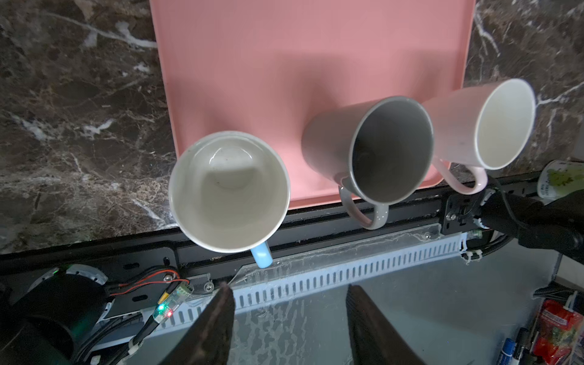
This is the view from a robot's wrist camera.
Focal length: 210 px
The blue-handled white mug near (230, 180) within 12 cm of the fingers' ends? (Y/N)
N.

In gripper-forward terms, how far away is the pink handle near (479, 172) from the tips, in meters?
0.144 m more.

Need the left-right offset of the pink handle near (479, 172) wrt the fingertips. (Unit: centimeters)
From here, 21.5 cm right.

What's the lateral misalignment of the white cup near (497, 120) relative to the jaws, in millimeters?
240 mm right, approximately.

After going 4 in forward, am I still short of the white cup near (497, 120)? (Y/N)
Y.

